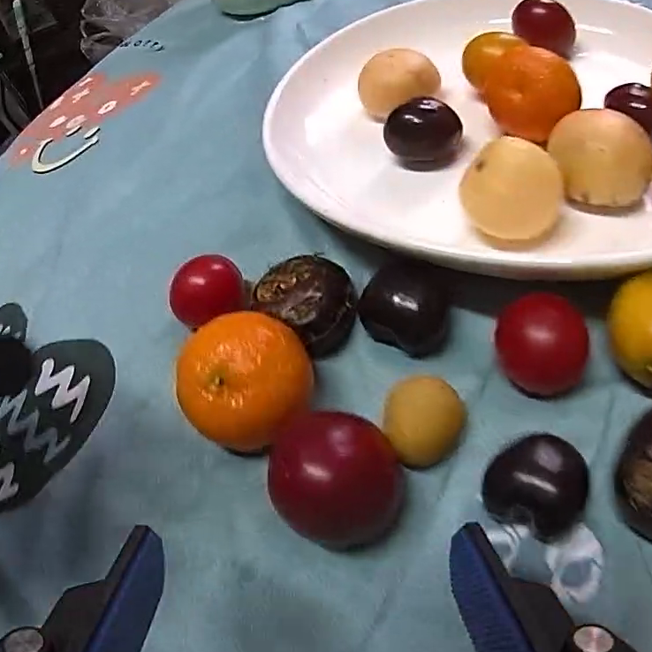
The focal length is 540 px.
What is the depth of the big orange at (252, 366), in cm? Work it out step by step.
Actual size ≈ 4.3 cm
Endpoints: (193, 425), (291, 329)
Size in pixels = √((291 − 193)² + (425 − 329)²) = 137 px
Depth = focal length × actual size / size in pixels = 540 × 4.3 / 137 = 16.9 cm
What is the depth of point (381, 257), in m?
0.208
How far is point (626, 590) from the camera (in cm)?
12.9
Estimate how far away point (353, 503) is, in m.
0.141
